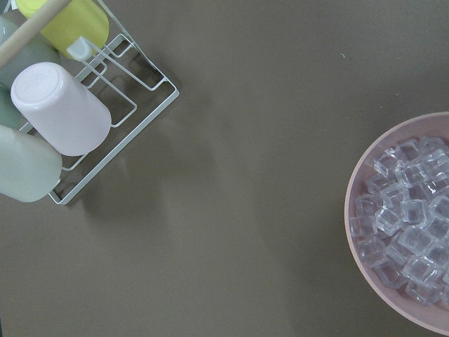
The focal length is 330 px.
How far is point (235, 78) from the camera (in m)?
0.45
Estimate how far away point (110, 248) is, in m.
0.43
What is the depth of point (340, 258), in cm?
38.5
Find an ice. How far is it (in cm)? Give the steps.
Position in the image: (414, 210)
Endpoints: (413, 199), (413, 223)
Size in the image = 223 - 199 = 24 px
Physical size ≈ 2.4 cm
Depth = focal length * physical size / size in the image = 330 * 2.4 / 24 = 33.0 cm
